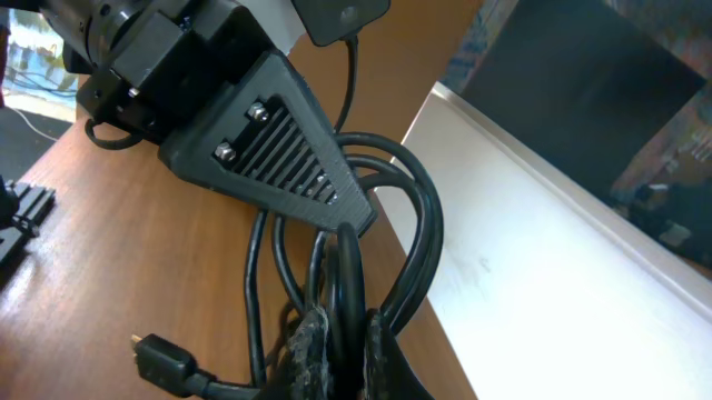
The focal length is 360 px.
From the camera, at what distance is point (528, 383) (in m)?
0.58

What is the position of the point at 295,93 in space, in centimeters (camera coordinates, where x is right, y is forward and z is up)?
(-2.3, 14.4, 4.2)

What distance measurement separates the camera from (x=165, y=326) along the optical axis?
50.7cm

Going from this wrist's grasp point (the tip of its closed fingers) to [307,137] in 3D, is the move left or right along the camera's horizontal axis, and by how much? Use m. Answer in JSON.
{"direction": "left", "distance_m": 0.018}

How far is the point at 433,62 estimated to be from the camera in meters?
0.96

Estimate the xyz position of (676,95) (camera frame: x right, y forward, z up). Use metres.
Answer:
(1.078, 1.193, 0.345)

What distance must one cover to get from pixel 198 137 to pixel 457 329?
0.72m

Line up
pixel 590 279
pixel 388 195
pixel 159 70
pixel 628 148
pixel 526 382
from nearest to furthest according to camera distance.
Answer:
1. pixel 159 70
2. pixel 590 279
3. pixel 526 382
4. pixel 388 195
5. pixel 628 148

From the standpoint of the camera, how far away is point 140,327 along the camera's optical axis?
0.49 meters

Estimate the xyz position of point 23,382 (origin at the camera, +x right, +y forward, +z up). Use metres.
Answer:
(-0.355, 0.387, -0.199)

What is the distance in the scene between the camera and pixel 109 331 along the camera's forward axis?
1.531 ft

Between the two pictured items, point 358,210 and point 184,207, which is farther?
point 184,207

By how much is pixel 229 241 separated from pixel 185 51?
61.7cm

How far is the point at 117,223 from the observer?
2.023ft

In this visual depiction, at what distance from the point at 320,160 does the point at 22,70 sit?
274.5cm

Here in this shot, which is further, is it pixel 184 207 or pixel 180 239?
pixel 184 207

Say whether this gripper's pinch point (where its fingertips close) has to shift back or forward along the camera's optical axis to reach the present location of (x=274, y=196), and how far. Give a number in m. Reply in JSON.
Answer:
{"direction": "forward", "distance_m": 0.051}

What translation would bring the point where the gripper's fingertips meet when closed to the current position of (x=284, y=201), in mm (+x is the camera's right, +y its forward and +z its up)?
(-28, 51, 34)

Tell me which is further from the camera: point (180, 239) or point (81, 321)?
point (180, 239)

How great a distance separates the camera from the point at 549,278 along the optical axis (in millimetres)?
595

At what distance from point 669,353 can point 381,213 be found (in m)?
0.73

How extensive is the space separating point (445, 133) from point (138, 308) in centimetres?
76.5

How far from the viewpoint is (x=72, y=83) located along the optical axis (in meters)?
2.08

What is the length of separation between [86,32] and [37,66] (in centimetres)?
263.7

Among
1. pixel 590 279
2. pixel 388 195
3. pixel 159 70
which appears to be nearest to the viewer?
pixel 159 70

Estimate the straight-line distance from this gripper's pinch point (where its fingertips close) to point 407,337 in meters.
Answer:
0.67

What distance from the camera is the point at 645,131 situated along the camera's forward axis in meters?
1.25
